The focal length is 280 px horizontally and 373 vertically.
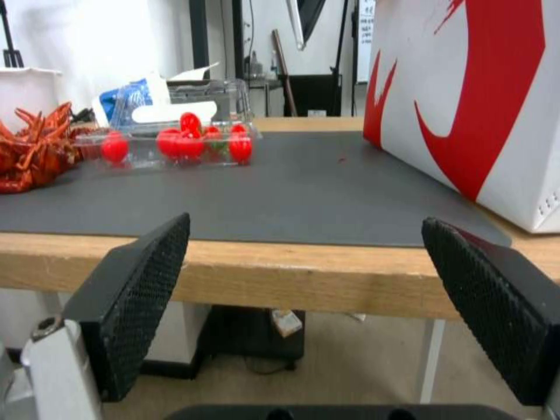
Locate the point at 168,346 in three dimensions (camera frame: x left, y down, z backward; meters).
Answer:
(0.426, 0.394, -1.082)

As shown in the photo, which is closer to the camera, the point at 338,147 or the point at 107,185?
the point at 107,185

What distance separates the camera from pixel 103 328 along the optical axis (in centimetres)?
6.9

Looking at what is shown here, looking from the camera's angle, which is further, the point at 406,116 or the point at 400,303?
the point at 406,116

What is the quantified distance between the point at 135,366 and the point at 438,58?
10.78 inches

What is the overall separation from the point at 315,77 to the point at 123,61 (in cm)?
204.5

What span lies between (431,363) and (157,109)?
951 millimetres

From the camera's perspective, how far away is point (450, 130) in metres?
0.237

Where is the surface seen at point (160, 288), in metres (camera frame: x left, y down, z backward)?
(0.041, 0.020, -0.096)

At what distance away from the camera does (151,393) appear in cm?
104.4

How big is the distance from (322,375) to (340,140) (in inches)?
33.83

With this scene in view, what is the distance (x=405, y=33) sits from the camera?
28.4 centimetres

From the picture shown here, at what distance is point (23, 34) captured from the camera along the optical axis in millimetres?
807

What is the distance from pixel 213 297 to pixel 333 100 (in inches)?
99.10

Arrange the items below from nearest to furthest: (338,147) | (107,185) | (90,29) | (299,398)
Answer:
(107,185) → (338,147) → (90,29) → (299,398)

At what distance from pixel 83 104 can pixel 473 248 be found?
3.282ft

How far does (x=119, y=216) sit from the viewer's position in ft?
0.760

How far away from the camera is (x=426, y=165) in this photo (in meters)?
0.285

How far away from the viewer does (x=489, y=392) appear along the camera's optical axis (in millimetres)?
1044

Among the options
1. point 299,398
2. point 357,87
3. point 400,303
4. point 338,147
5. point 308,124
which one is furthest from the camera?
point 357,87

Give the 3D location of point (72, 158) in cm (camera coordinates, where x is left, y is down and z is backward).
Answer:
(21.7, -4.0, -29.5)

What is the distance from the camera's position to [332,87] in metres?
2.559

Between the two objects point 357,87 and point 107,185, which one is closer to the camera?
point 107,185
